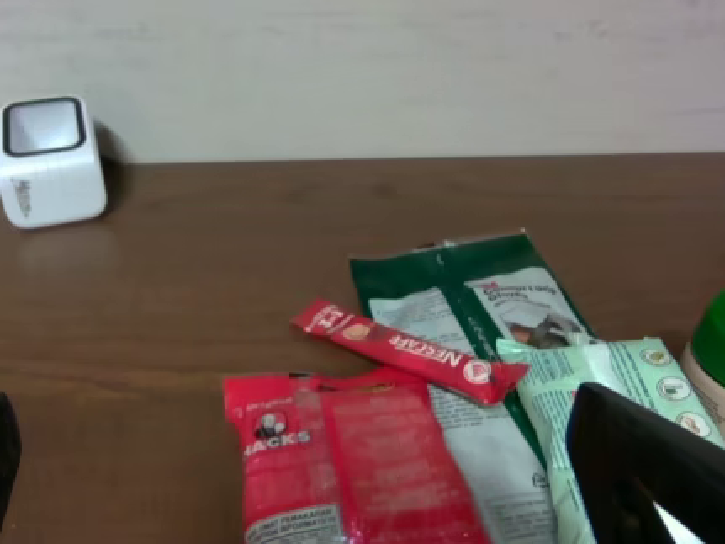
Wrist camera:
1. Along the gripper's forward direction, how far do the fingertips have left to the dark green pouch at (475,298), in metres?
Approximately 0.244 metres
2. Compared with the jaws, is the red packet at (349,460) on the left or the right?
Right
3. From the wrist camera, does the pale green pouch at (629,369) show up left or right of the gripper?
Right
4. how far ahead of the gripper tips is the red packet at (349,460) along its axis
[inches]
Approximately 4.4 inches
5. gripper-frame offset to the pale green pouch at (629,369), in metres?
Right by 0.170 metres, then down by 0.099 metres, then forward by 0.146 metres
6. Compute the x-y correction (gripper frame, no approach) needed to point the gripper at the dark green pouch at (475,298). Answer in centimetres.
Right by 12.6 centimetres, then down by 11.7 centimetres
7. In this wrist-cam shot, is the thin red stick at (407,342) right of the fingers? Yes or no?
Yes
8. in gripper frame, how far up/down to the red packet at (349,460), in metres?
Down by 0.124 metres
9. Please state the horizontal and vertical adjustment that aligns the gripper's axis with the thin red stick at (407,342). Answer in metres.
Right by 0.073 metres, then down by 0.122 metres
